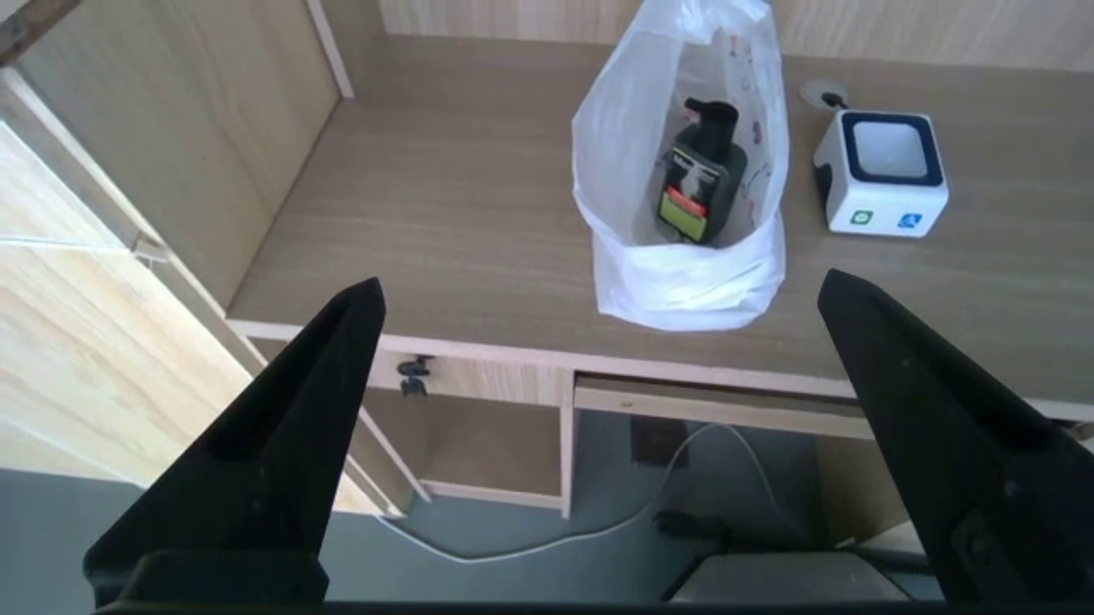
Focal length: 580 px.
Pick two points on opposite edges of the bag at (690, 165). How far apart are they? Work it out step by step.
Real size ≈ 16.7 cm
Edge pixels: (573, 165), (787, 165)
Apparent size = 787 − 573 = 214 px
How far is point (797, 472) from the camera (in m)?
1.097
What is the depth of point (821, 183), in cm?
56.5
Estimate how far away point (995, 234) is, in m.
0.547
